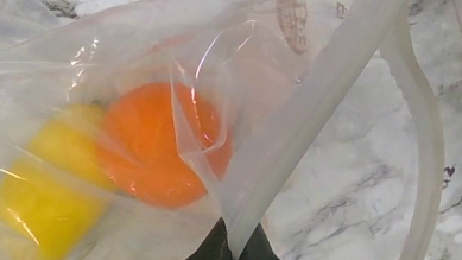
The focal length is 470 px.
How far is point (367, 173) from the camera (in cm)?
36.4
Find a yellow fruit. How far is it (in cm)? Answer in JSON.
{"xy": [48, 203], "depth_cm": 29.5}
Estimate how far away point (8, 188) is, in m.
0.298
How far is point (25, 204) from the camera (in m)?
0.294
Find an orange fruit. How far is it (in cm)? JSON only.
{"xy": [137, 152], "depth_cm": 29.1}
